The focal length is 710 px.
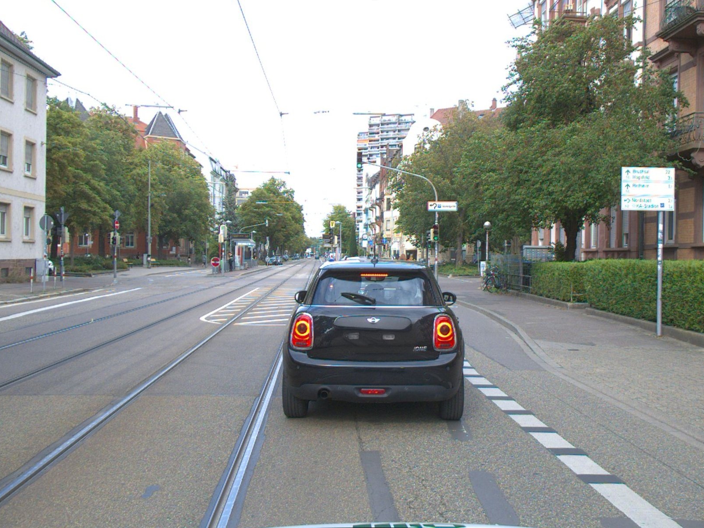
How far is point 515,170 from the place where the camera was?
21.4 meters

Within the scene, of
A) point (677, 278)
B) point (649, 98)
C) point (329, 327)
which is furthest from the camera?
point (649, 98)

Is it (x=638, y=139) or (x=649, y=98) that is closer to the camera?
(x=649, y=98)

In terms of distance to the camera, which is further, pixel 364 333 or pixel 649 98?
pixel 649 98

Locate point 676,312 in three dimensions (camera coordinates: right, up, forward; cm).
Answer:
(586, -83, 1266)

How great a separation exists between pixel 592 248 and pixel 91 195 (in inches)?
1545

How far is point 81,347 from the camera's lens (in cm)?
1200

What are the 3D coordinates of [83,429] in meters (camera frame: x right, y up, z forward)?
(-2.40, -1.41, 6.45)

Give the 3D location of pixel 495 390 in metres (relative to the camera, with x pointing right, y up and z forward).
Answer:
(1.68, -1.41, 8.25)

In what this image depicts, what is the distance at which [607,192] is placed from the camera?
1996 cm

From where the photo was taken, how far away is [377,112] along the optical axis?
36.4 metres

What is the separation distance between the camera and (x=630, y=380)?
29.6ft

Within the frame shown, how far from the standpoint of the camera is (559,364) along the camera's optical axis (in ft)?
33.8

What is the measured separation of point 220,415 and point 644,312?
1033cm

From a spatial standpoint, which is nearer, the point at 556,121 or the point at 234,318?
the point at 234,318

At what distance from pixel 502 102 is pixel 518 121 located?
33.8 inches

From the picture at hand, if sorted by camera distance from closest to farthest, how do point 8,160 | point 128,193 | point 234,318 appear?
point 234,318, point 8,160, point 128,193

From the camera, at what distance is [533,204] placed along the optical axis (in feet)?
68.5

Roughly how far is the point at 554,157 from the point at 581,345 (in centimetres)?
932

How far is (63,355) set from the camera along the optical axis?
11.0m

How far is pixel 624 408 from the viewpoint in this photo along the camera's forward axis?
293 inches

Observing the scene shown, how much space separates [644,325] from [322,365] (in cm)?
994

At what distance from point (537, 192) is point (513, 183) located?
1208 mm
